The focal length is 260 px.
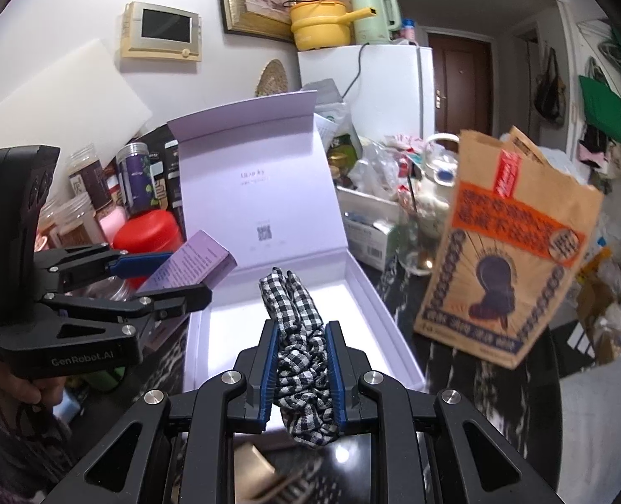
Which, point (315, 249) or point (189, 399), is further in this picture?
point (315, 249)

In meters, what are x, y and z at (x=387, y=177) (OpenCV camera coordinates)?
(0.138, -0.133, 0.434)

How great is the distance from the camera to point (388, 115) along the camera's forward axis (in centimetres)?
82.7

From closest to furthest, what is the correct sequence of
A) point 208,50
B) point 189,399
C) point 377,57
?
point 189,399 → point 208,50 → point 377,57

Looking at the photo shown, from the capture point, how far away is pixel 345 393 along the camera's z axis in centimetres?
6.8

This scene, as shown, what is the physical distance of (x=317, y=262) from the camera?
363 millimetres

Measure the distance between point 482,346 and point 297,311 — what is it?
0.252 metres

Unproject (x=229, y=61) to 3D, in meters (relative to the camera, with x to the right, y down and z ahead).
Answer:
(-0.240, -0.582, 0.599)

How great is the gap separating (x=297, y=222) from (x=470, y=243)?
8.92 inches

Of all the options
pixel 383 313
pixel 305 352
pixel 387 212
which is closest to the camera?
pixel 305 352

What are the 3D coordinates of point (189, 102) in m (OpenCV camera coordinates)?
(-0.302, -0.382, 0.522)

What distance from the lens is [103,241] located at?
0.819 ft

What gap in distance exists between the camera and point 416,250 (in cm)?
40.6

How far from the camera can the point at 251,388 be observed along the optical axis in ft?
0.228

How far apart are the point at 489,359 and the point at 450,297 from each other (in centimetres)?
10.7

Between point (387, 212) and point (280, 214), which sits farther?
point (387, 212)

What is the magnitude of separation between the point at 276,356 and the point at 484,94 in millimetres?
4011

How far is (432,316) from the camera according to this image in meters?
0.270

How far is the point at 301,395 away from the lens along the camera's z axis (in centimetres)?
9.3

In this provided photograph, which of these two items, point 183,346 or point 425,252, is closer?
point 183,346

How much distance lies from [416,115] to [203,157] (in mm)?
792

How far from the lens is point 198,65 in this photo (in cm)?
50.3

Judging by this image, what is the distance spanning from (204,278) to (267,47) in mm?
981
